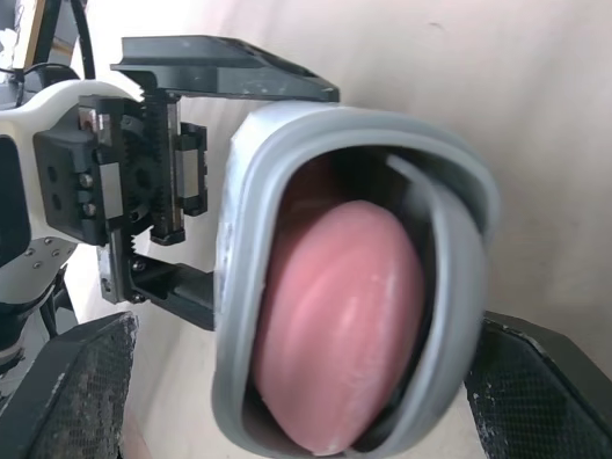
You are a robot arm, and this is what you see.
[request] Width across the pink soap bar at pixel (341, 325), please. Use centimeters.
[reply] The pink soap bar at pixel (341, 325): about 2.4 cm.
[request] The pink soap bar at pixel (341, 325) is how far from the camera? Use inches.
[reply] 2.4 in.
